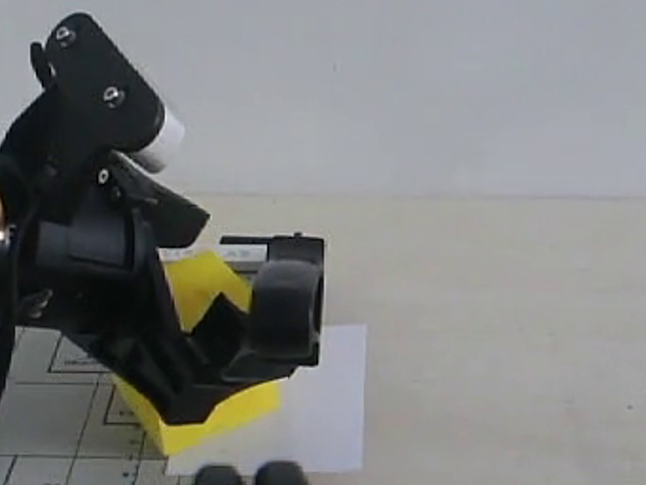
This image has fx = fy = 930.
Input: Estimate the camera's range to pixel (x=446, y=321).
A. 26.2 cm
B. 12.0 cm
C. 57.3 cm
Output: C.
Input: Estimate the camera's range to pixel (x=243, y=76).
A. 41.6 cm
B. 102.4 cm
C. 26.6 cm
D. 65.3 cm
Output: D.
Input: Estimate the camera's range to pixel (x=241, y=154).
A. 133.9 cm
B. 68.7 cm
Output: B.
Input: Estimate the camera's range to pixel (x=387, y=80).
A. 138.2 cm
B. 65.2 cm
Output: B.
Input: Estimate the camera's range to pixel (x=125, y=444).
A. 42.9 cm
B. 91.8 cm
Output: A.
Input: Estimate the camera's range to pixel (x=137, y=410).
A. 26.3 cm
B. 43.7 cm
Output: B.
